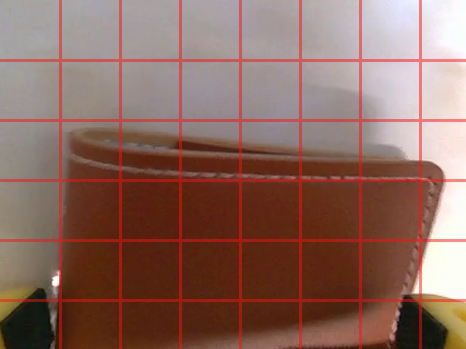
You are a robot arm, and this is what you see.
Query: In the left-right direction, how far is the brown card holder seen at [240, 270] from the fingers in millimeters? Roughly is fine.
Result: Roughly 3mm to the right.
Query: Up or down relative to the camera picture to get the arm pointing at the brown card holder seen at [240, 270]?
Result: Camera frame says up.
